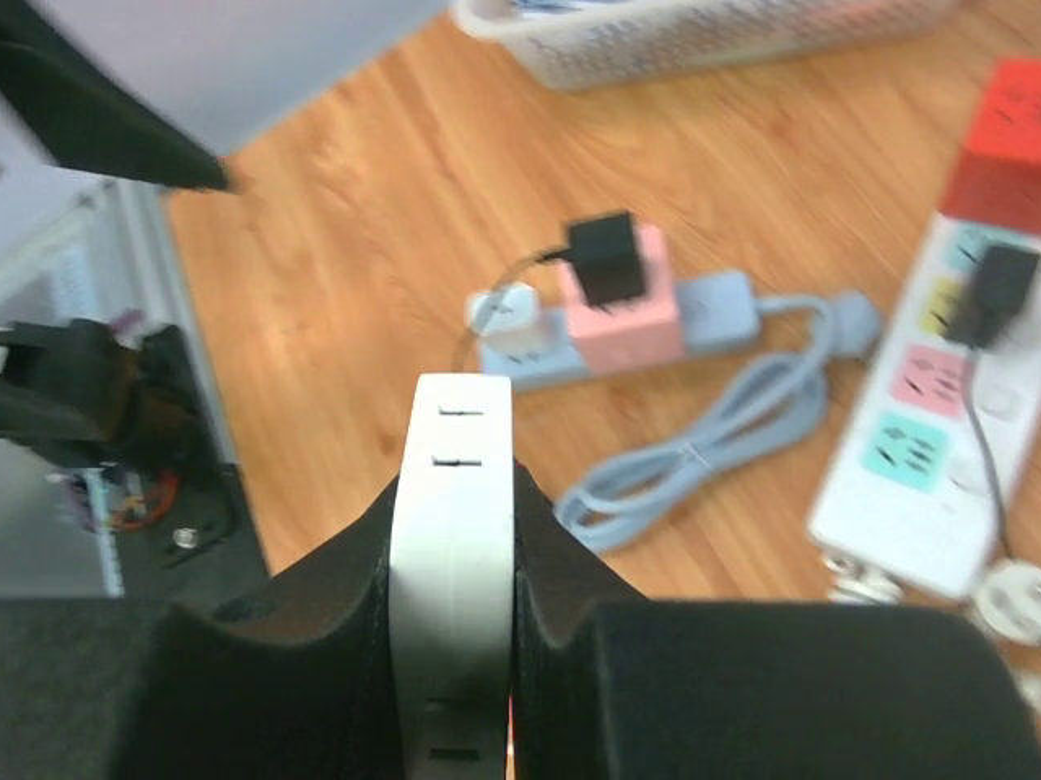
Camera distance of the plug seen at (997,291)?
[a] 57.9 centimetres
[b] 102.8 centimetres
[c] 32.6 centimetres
c
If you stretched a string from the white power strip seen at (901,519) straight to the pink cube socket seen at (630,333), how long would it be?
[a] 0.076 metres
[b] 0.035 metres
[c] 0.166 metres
c
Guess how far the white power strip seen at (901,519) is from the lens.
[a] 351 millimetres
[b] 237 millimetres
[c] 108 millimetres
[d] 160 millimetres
a
